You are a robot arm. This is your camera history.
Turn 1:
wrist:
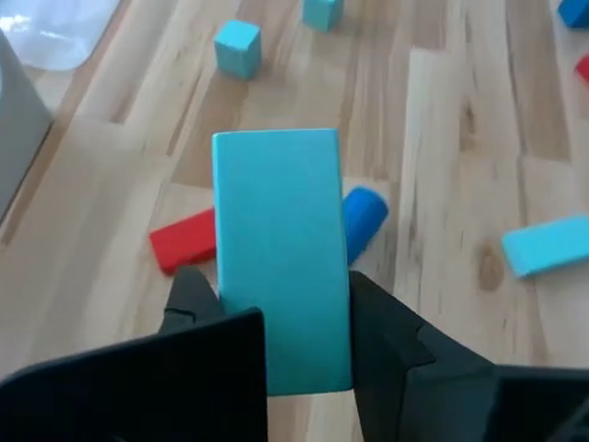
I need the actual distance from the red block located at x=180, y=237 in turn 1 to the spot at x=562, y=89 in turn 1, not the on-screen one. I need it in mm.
Estimated: 338 mm.

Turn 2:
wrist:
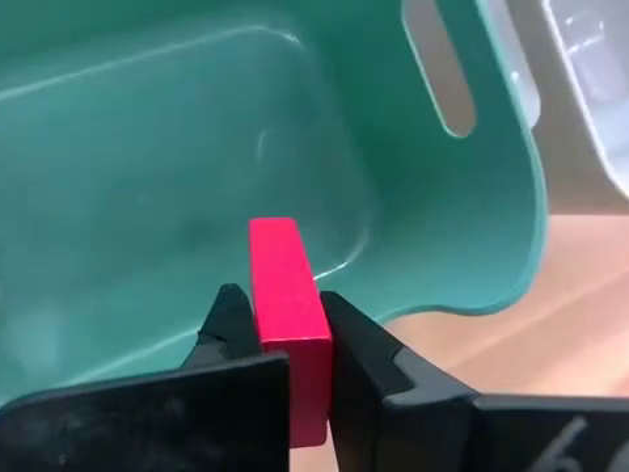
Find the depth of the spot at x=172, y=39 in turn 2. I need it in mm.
About 164 mm from the camera.

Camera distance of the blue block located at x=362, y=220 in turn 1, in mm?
256 mm, roughly.

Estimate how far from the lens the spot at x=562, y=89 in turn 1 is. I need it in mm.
Estimated at 340 mm.

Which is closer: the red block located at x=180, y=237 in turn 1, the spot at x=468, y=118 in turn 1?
The closer one is the red block located at x=180, y=237 in turn 1.

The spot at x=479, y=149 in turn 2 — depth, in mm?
The spot at x=479, y=149 in turn 2 sits about 132 mm away.

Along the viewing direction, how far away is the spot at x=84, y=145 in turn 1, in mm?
It's 305 mm away.

